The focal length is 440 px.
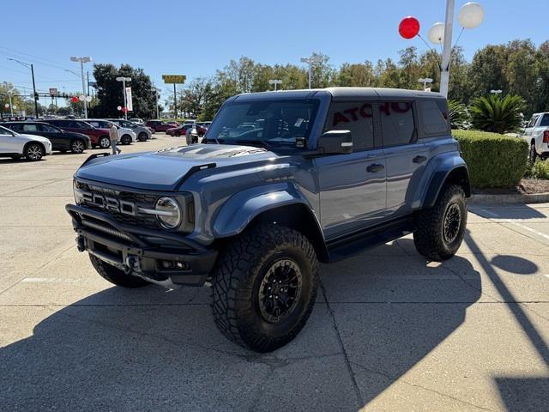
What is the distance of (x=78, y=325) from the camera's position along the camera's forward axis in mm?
3701

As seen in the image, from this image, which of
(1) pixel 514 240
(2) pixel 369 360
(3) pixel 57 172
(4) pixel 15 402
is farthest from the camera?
(3) pixel 57 172

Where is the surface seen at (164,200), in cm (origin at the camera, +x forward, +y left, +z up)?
(290, 73, 4)

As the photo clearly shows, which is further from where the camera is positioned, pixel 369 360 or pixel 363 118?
pixel 363 118

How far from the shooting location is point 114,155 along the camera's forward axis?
3.95m

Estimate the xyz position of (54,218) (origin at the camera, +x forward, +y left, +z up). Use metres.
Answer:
(7.57, 3.81, -0.22)

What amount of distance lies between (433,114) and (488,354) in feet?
9.58

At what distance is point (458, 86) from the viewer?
5466 centimetres

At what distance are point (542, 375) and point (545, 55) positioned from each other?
63.5 m

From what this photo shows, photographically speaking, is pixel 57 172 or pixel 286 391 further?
pixel 57 172

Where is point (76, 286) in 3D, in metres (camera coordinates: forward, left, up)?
(4.56, 2.06, -0.84)

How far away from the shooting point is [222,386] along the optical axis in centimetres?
285

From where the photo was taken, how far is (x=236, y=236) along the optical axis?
10.1 ft

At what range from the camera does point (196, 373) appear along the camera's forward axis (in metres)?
3.00

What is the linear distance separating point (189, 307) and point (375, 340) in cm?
171

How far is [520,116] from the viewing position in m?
11.4

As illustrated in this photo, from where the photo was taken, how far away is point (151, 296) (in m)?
4.32

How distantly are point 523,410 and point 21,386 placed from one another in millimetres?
3125

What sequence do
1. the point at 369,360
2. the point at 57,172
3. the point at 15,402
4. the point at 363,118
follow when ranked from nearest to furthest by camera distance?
the point at 15,402
the point at 369,360
the point at 363,118
the point at 57,172

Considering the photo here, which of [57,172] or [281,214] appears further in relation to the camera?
[57,172]

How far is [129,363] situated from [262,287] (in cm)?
110

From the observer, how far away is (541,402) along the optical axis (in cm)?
266

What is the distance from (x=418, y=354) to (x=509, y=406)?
2.28 ft
